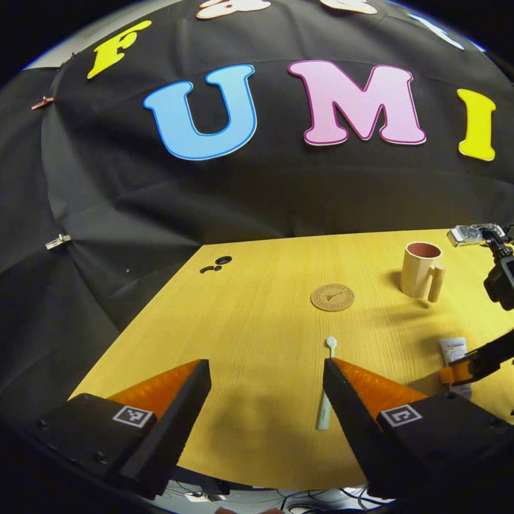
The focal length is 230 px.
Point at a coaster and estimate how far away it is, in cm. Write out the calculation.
Position in the image: (332, 298)
Edges: (311, 295), (354, 299)
Apparent size = sqrt((354 - 311)^2 + (299 - 295)^2) = 43 px
Physical size ≈ 8.7 cm
Depth = focal length * physical size / apparent size = 230 * 8.7 / 43 = 46.5 cm
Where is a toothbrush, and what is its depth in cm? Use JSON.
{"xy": [324, 415], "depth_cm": 21.7}
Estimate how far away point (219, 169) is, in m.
0.598
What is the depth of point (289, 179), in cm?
60.3
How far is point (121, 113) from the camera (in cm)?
46.7
